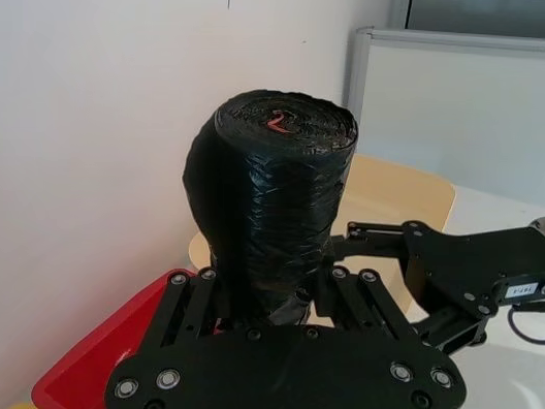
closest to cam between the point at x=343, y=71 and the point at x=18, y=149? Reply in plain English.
The point at x=18, y=149 is closest.
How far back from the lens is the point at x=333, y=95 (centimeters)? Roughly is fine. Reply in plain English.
89 cm or so.
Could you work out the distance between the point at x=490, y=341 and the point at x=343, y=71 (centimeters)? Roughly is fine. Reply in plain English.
I get 62 cm.
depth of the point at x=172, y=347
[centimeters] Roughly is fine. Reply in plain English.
I'd estimate 12 cm.
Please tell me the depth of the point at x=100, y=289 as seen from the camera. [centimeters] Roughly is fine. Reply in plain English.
43 cm, roughly.
